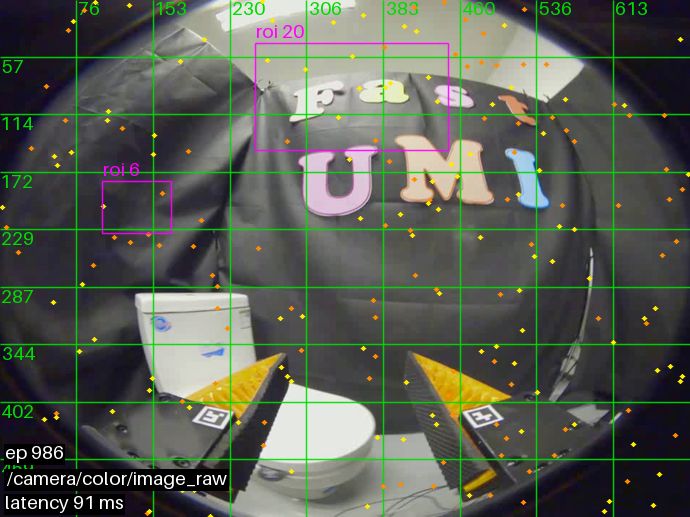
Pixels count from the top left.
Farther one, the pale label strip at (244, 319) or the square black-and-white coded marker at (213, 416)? The pale label strip.
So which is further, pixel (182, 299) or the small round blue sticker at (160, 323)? Pixel (182, 299).
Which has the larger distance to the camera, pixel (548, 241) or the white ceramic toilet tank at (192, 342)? Pixel (548, 241).
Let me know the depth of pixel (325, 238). About 0.814 m.
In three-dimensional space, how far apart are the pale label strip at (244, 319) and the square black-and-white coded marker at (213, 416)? About 0.642 m.
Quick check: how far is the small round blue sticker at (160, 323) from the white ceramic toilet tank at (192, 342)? About 0.105 m.
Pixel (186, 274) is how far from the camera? About 0.720 m.
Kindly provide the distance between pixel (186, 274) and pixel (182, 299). About 0.320 m.
